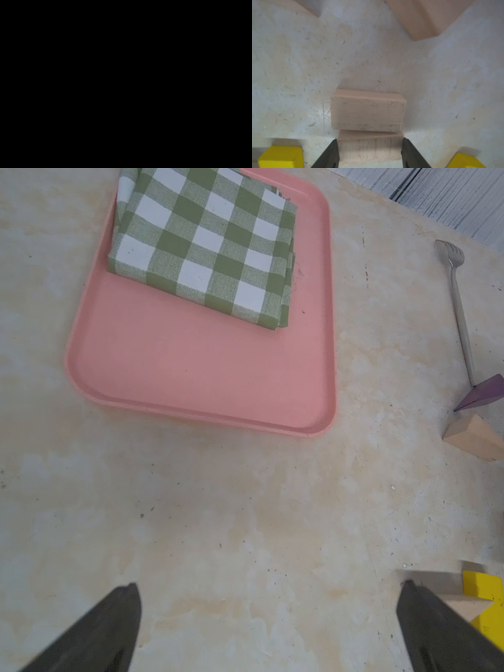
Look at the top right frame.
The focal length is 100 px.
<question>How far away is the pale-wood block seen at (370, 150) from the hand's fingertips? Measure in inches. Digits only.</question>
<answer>0.4</answer>
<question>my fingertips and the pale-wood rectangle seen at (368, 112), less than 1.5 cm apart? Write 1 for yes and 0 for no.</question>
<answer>0</answer>
